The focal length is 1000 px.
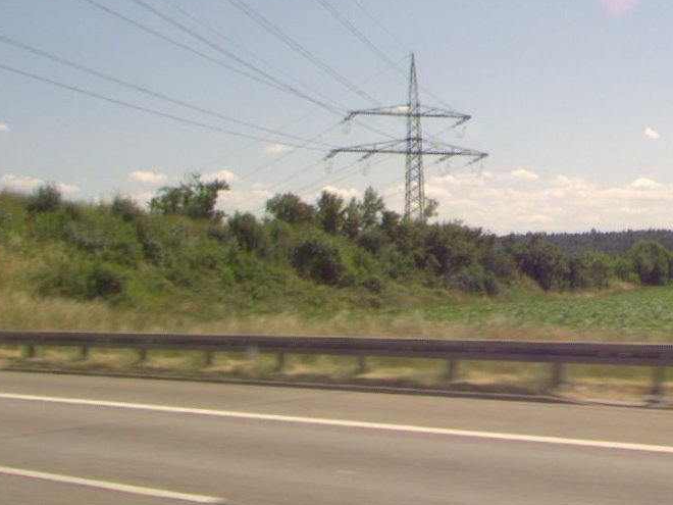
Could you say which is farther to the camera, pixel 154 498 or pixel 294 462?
pixel 294 462

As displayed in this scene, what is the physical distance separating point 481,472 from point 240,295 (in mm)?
42886

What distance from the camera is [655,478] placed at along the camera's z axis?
798cm

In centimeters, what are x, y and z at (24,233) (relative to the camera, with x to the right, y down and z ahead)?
(-1366, -77, 4986)

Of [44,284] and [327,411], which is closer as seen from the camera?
[327,411]

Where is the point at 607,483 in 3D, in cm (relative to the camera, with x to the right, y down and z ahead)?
(219, 181, 788)

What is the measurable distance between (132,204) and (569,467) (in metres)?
50.0

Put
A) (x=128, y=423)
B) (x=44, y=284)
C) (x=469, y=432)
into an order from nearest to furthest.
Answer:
(x=469, y=432) → (x=128, y=423) → (x=44, y=284)

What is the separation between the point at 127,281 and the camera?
44.4 meters

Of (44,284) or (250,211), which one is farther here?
(250,211)

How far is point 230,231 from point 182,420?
163 feet

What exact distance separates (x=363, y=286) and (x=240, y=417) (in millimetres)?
52392

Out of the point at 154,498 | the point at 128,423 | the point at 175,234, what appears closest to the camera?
the point at 154,498

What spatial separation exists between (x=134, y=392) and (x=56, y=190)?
1496 inches

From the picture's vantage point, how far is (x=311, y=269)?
207 feet

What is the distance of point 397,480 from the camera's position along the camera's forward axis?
8.45m

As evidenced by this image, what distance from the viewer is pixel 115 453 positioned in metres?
10.5

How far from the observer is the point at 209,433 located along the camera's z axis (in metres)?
11.9

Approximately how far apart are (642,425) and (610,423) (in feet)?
1.48

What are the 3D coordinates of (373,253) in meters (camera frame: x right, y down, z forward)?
(2.95, 0.11, 75.31)

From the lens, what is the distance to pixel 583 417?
1230 centimetres

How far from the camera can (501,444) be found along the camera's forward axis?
10.2m

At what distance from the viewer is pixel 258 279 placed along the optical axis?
56.5m
